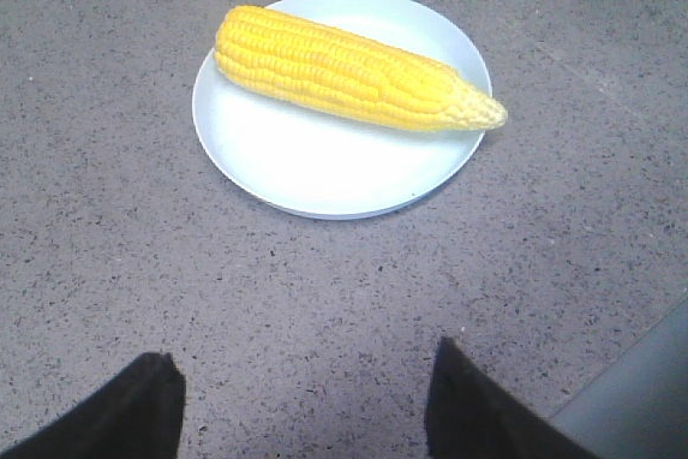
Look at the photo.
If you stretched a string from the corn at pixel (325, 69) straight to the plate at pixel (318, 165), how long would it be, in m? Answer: 0.055
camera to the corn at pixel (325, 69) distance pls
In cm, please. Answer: 34.1
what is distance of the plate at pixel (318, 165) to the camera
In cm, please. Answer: 35.8
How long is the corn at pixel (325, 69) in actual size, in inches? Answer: 7.1
